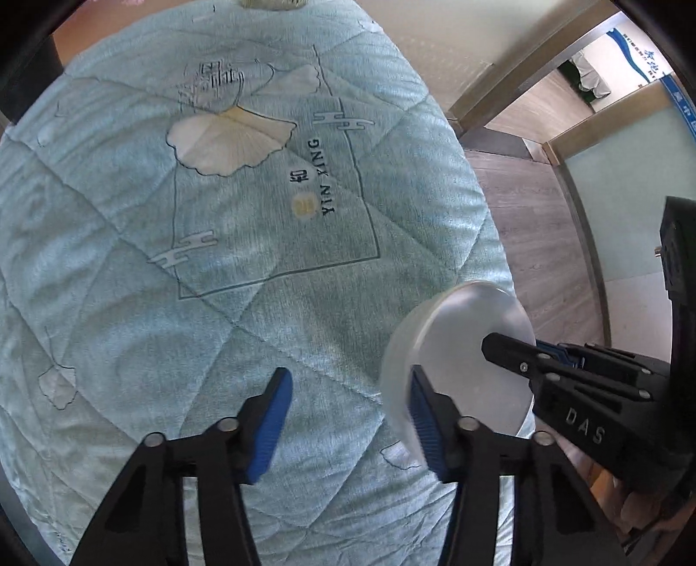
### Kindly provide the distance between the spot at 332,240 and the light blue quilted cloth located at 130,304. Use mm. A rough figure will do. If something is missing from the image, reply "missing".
111

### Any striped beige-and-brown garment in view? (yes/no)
no

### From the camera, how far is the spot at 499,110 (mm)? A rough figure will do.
587

